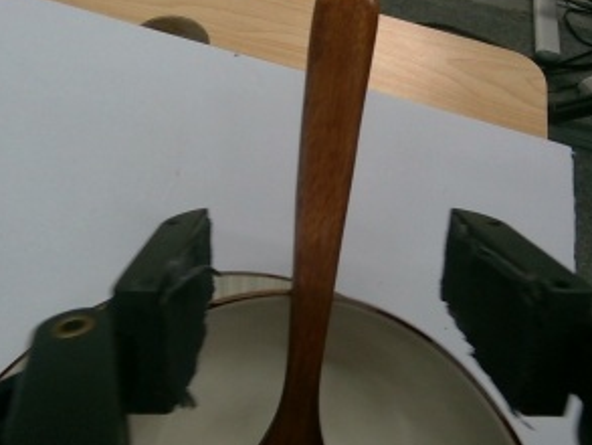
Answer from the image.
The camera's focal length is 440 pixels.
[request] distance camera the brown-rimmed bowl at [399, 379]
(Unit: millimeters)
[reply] I'd say 122 mm.
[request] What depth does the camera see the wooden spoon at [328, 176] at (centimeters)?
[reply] About 8.7 cm from the camera.
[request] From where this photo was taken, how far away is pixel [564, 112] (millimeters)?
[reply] Around 1100 mm.
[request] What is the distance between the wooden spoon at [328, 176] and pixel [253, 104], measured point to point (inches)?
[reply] Somewhere around 6.5 in.
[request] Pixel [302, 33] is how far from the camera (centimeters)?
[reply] Looks like 30.0 cm.
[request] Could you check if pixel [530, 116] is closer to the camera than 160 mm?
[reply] No.
